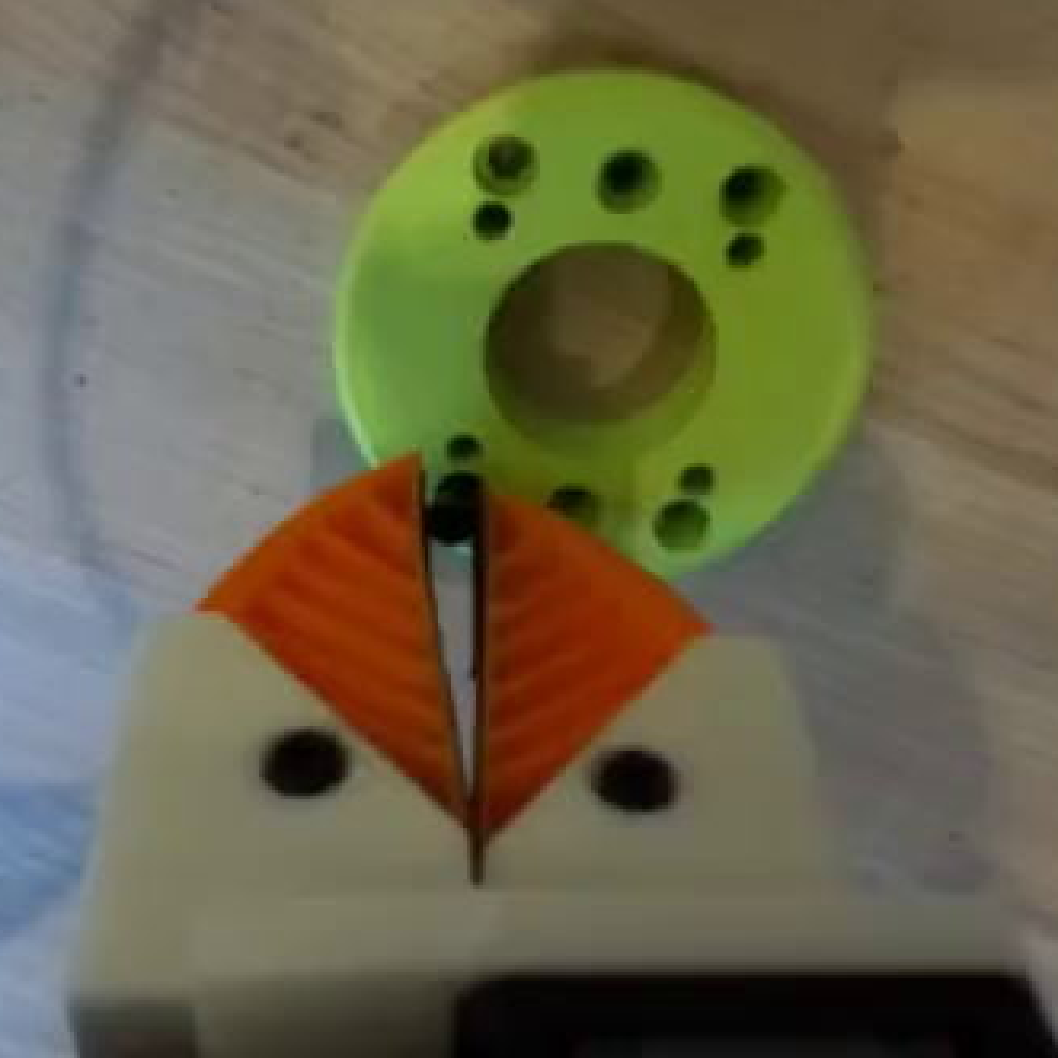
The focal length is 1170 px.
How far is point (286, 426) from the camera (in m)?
0.221
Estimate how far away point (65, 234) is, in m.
0.209
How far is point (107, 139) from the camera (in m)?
0.202
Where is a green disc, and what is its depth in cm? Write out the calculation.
Position in the image: (605, 167)
Edge pixels: (370, 208), (857, 400)
Apparent size = sqrt((857 - 370)**2 + (400 - 208)**2) = 523 px
Real size ~ 8.7 cm
Depth = focal length * real size / apparent size = 1170 * 8.7 / 523 = 19.5 cm
